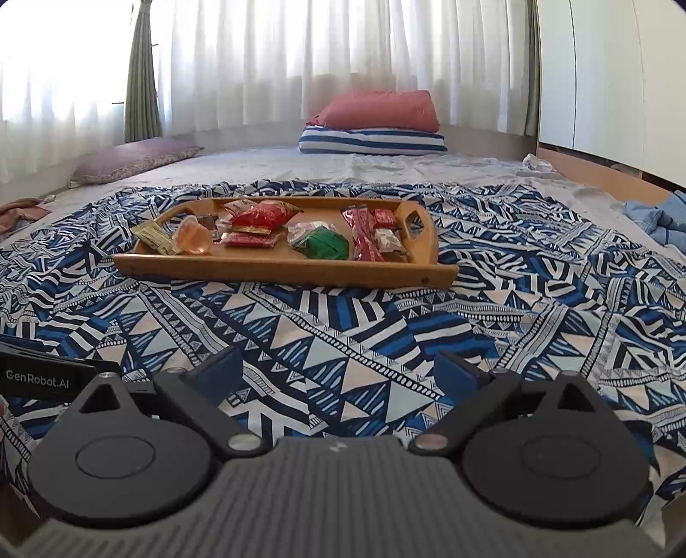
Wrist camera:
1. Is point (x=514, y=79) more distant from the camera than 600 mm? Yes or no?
yes
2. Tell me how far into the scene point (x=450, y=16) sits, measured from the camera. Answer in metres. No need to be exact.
1.26 m
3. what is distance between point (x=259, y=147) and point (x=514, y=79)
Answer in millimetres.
1522 mm
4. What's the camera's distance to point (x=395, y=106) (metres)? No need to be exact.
1.29 m
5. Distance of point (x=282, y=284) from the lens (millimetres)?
308 mm
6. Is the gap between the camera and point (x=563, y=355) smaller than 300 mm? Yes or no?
yes
